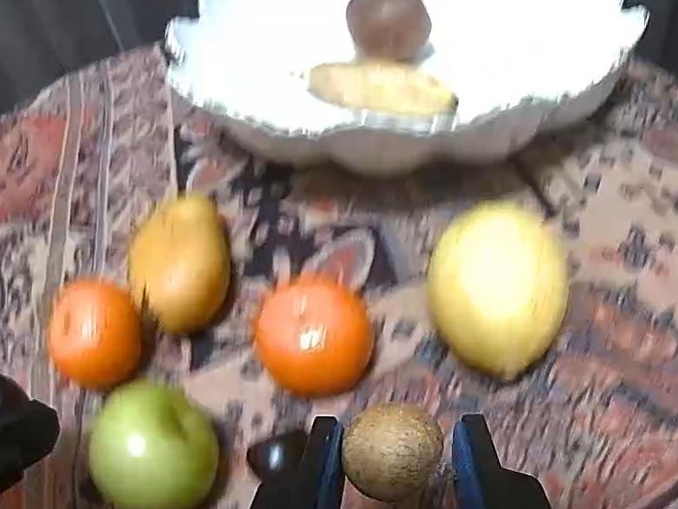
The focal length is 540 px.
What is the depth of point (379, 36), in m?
0.307
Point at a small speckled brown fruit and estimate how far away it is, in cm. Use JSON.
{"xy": [392, 451], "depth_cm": 10.6}
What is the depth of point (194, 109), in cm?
33.6
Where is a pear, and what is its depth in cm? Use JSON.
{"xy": [179, 263], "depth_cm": 21.5}
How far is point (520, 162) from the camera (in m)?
0.277
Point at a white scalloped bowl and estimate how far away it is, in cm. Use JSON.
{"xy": [529, 120], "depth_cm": 21.7}
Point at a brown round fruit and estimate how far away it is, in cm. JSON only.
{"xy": [387, 20], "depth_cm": 30.2}
